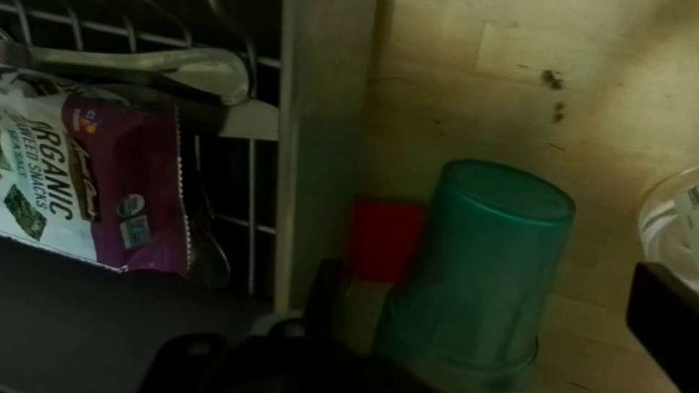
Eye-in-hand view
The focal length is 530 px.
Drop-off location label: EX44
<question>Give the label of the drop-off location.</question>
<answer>EX44</answer>
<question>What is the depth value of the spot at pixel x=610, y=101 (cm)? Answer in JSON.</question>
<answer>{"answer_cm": 24.4}</answer>
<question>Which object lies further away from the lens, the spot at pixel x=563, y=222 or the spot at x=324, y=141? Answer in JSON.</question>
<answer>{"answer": "spot at pixel x=563, y=222"}</answer>
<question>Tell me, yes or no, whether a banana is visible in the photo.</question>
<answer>No, there is no banana in view.</answer>
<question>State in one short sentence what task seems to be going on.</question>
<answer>A robot or hand-held gripper seems to be tidying or picking up items on a wooden surface.</answer>
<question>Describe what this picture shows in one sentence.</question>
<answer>A dim view from above shows a wooden surface with a green translucent cup, a red object and a clear round item, next to a dark area with metal wires, a spoon and a purple and white snack packet.</answer>
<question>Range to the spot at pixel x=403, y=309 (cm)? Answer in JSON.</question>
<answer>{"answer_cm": 26.5}</answer>
